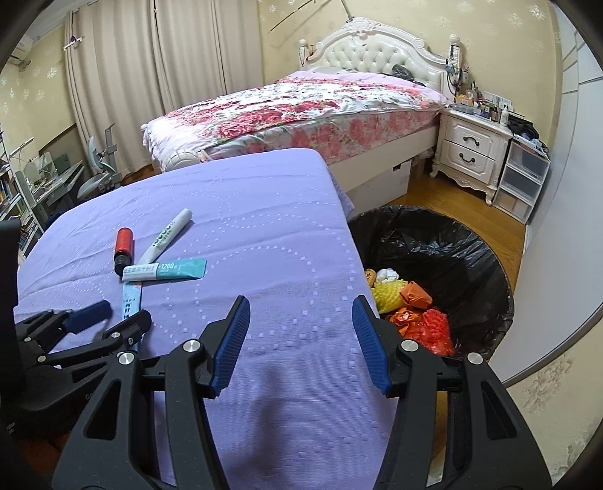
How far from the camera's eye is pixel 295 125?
665 mm

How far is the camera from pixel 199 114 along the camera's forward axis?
94.7cm

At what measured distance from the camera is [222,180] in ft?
1.078

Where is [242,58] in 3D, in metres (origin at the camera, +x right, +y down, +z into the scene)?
(-0.772, -2.406, 2.241)

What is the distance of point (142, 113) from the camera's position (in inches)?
73.97

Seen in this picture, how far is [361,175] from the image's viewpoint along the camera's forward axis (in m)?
1.018

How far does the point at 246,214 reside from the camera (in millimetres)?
253

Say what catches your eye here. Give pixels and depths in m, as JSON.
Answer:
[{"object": "white nightstand", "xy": [471, 151], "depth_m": 1.172}, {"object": "black liner", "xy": [433, 234], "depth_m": 0.350}]

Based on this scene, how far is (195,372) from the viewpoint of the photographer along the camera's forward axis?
0.064 m

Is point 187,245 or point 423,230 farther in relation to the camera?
point 423,230

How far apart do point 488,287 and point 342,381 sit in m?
0.282

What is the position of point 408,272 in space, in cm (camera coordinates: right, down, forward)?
(17.9, 4.9, 35.9)

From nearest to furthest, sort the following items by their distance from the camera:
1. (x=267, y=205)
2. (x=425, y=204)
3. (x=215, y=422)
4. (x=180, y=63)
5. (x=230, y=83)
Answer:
(x=215, y=422), (x=267, y=205), (x=425, y=204), (x=180, y=63), (x=230, y=83)

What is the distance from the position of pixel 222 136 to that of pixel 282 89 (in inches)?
46.50

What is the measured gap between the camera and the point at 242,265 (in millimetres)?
196

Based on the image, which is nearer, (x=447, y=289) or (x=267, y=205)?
(x=267, y=205)

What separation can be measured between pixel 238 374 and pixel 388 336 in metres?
0.098

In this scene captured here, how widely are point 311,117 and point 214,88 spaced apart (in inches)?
96.80
